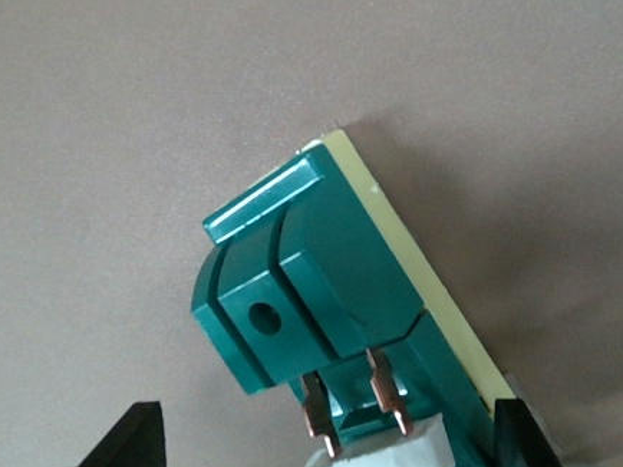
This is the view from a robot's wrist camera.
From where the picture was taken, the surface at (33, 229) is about 22.3cm away.
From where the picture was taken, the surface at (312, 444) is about 20.3cm away.
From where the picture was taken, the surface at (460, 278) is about 15.8cm away.
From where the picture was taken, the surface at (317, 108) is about 15.8cm away.
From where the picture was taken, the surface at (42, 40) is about 19.1cm away.
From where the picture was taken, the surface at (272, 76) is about 16.1cm away.
